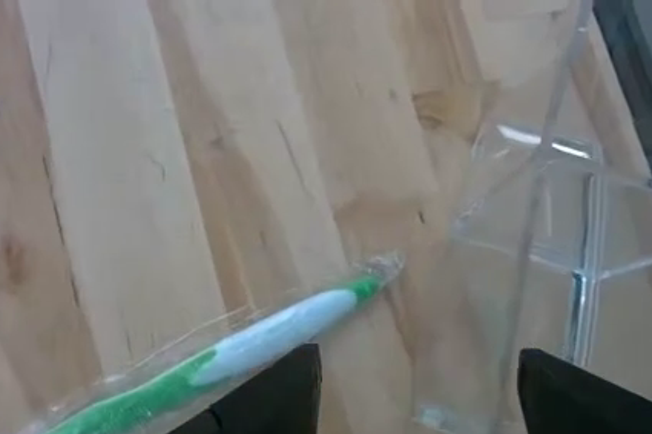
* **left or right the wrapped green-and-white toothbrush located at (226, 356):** left
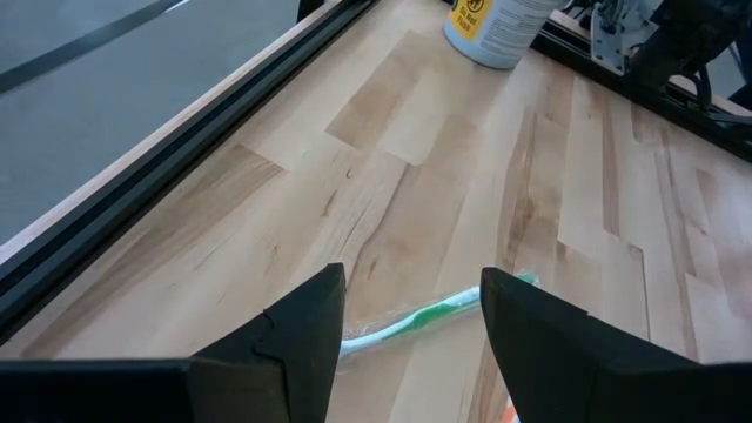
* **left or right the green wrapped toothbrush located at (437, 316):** right
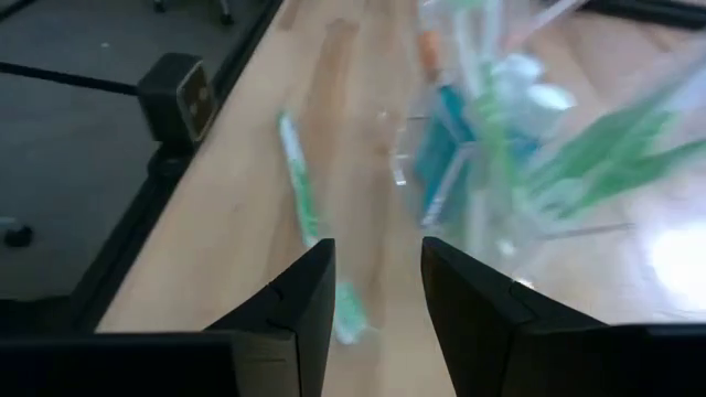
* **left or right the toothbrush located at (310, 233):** left
